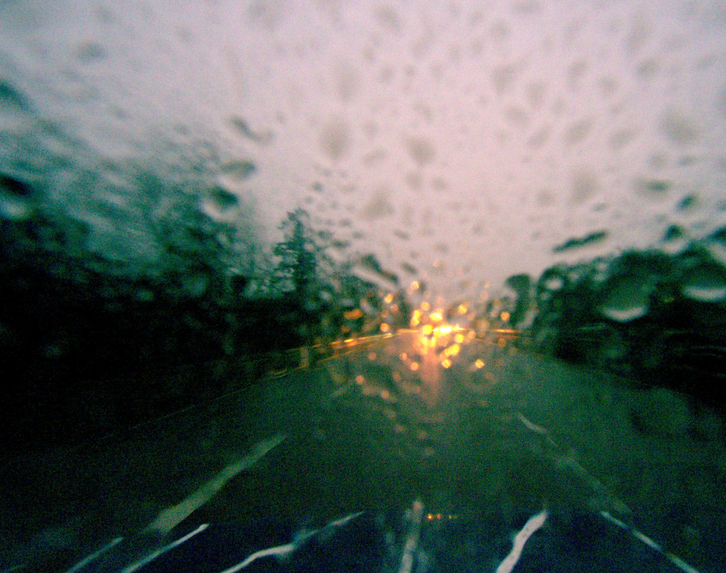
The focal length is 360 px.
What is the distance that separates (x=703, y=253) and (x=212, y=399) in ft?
213

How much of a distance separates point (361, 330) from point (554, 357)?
51.1 metres

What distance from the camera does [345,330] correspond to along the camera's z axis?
53.7 metres

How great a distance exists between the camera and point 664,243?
184ft

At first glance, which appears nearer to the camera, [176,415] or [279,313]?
[176,415]

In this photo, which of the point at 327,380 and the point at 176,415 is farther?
the point at 327,380

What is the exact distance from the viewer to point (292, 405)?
8526 mm

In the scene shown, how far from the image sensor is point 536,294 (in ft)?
246

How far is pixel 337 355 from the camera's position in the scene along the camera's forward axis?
2366 centimetres

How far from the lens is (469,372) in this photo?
11957mm

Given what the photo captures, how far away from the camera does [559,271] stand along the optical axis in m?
66.6

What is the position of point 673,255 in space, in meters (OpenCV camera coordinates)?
(50.11, -5.38, 52.46)

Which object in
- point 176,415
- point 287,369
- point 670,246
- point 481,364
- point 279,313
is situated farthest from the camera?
point 670,246

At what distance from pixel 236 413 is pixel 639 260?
65.1 m

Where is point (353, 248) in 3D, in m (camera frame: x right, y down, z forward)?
(-1.47, -6.69, 68.71)

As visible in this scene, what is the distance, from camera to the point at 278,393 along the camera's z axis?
407 inches

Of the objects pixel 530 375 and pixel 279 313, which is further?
pixel 279 313

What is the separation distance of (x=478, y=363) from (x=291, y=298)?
114 feet

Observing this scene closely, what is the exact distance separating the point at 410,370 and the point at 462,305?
10.2 metres

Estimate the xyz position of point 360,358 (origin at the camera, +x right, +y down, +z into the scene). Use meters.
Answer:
(-0.13, 4.16, 20.67)

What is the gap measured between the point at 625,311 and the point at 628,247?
13366 mm

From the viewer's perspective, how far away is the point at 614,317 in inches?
2108

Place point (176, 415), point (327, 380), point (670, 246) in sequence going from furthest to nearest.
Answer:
point (670, 246) → point (327, 380) → point (176, 415)
